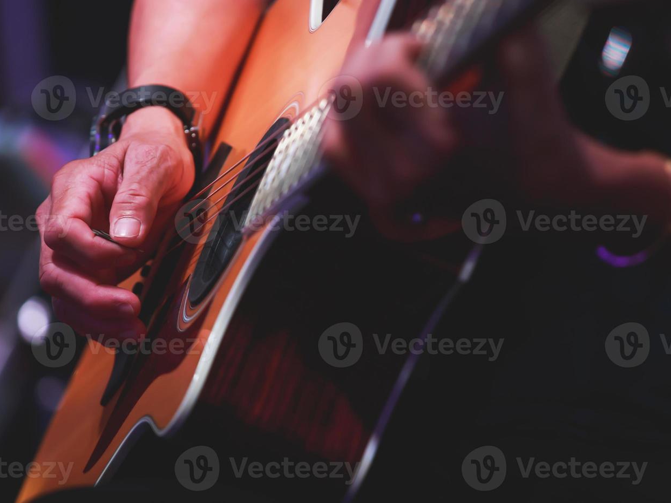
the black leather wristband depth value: 518 millimeters
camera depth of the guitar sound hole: 403 millimeters
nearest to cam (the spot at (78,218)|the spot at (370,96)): the spot at (370,96)
